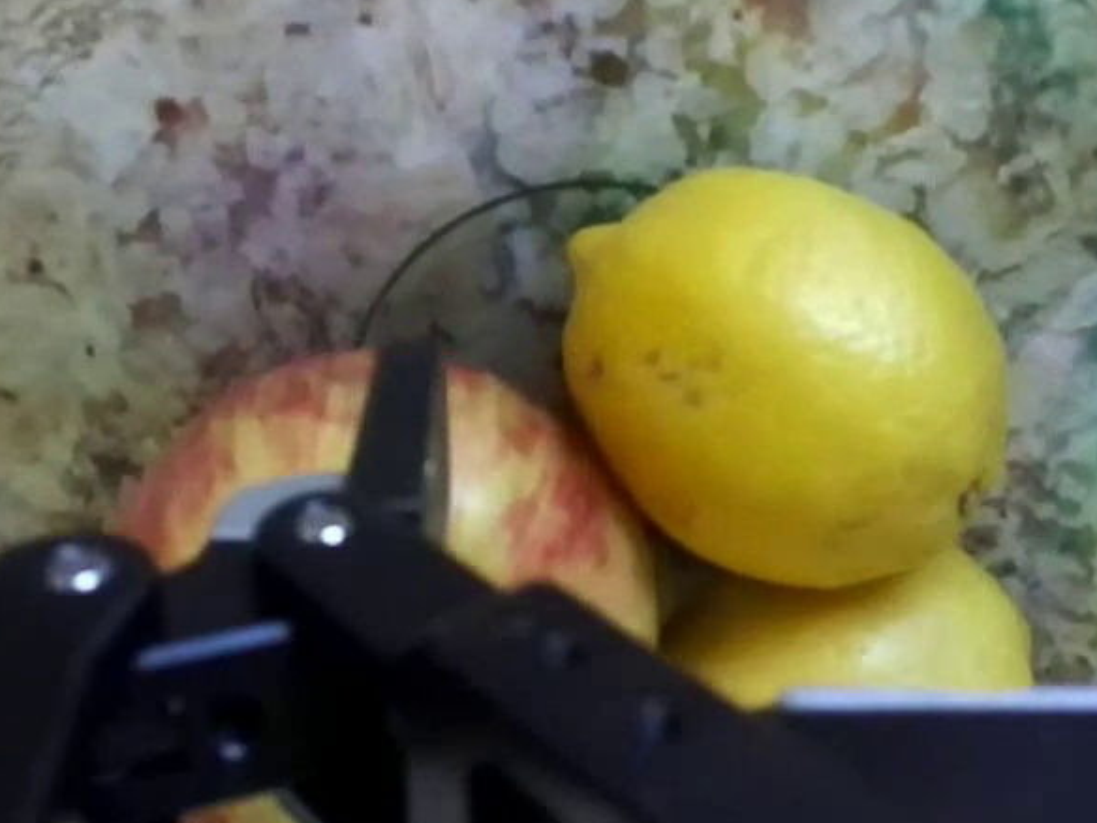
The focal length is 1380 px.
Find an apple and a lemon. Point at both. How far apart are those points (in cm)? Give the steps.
Apple: at (540, 517), depth ≈ 18.2 cm
Lemon: at (782, 348), depth ≈ 17.6 cm
Gap across the image ≈ 3.9 cm
Depth gap = 18.2 - 17.6 = 0.6 cm
Total distance = √(gap across the image² + depth gap²) = √(3.9² + 0.6²) = 3.9 cm
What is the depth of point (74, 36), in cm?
22.8
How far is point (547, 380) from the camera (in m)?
0.24
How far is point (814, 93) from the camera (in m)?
0.23
